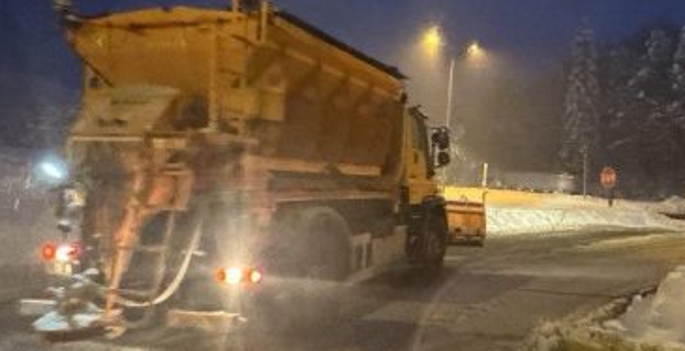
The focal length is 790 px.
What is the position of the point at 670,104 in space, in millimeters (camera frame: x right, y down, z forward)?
(30316, -6608, 68888)

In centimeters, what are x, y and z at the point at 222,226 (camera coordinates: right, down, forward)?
(-120, 52, 850)

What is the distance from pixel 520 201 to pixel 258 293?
30.5 meters

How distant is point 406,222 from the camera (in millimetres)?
13432

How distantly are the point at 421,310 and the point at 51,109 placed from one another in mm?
80279

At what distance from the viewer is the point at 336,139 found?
35.9ft

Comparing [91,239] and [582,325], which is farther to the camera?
[91,239]

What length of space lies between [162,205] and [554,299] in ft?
18.9

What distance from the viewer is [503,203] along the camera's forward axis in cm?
3778

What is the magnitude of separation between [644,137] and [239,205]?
2710 inches

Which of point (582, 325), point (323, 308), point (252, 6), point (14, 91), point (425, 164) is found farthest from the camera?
point (14, 91)

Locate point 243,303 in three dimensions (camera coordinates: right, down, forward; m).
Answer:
(-0.97, 1.29, 8.28)

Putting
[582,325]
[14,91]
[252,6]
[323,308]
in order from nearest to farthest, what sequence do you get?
[582,325] → [252,6] → [323,308] → [14,91]

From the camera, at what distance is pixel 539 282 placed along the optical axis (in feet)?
42.7

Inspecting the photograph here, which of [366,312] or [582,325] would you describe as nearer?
[582,325]

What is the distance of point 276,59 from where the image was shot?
912 cm

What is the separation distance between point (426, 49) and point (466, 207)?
47.2 feet

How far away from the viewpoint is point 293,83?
955cm

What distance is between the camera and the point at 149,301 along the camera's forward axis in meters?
8.04

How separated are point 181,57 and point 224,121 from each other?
99 cm

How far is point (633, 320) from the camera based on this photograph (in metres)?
7.26

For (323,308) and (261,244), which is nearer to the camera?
(261,244)

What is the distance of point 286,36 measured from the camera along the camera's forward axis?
9.17 meters
